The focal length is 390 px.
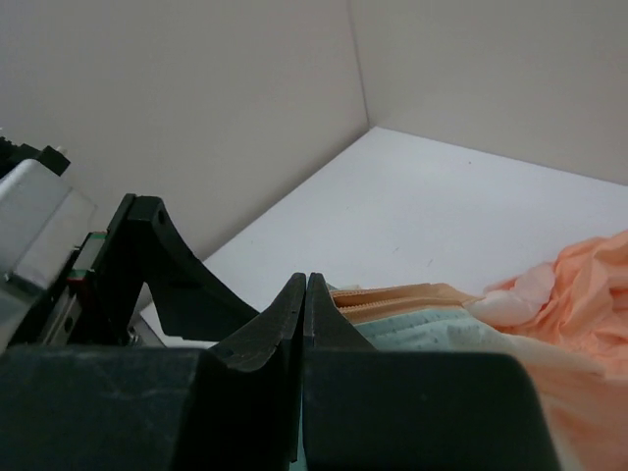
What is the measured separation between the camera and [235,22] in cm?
65.4

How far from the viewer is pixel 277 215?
2.675ft

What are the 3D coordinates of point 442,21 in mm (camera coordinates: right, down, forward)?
(215, -381, 687)

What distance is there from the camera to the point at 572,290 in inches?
19.04

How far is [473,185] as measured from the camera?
0.737 m

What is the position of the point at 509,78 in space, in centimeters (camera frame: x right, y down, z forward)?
(32.6, -26.8, 66.5)

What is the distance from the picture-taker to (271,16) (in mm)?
696

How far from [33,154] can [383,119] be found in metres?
0.903

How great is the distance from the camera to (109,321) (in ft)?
0.559

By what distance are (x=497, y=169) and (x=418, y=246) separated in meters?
0.252

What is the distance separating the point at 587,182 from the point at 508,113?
18.3cm

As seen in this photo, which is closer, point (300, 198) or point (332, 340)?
point (332, 340)

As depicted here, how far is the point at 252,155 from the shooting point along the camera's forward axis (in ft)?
2.571

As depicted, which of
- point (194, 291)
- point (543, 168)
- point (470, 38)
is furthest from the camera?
point (543, 168)

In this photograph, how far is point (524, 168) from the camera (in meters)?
0.736

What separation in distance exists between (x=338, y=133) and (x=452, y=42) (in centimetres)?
33.2

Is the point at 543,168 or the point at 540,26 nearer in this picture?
the point at 540,26

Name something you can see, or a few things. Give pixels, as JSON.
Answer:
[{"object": "orange zipper tape", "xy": [392, 297]}]
